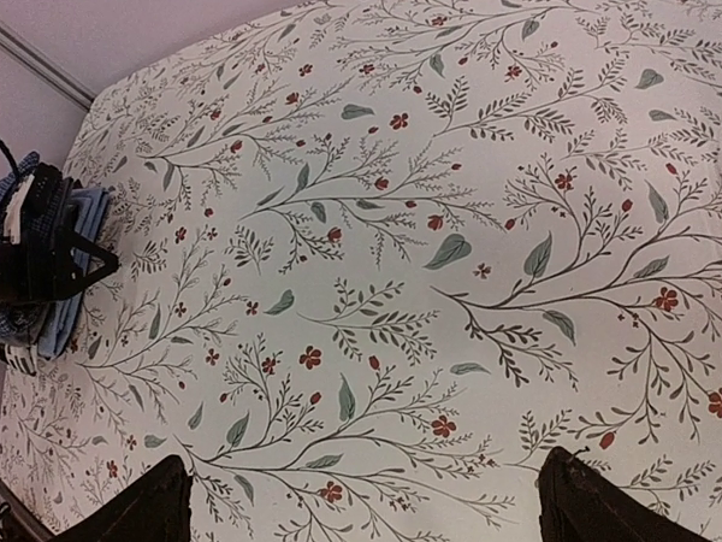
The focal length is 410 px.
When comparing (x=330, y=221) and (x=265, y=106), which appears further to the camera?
(x=265, y=106)

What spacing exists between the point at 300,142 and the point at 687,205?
0.320 m

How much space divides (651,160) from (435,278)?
18.2cm

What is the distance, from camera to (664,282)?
0.210m

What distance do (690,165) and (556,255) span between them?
13.0cm

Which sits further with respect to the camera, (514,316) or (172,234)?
(172,234)

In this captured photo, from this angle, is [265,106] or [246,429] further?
[265,106]

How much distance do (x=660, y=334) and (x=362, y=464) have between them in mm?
206

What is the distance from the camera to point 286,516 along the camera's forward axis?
0.828 ft

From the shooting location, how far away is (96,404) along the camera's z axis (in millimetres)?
359

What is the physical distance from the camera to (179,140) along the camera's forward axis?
43.7cm

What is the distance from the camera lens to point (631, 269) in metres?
0.222

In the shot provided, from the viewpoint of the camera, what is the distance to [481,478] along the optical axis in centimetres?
21.8

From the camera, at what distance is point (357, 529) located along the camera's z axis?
0.233 m

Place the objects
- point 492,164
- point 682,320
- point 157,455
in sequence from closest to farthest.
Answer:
point 682,320, point 492,164, point 157,455

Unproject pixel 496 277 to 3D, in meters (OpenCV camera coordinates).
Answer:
(0.087, 0.004, 0.255)

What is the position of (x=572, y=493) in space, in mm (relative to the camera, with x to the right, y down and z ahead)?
(48, 50, 75)

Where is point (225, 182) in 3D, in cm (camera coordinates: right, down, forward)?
(-13.2, -8.6, 37.9)

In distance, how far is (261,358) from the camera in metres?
0.301

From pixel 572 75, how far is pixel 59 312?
22.44 inches

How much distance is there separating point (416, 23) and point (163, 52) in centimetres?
43.8

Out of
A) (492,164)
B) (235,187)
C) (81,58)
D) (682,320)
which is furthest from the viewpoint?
(81,58)

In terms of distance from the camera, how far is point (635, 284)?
218 millimetres
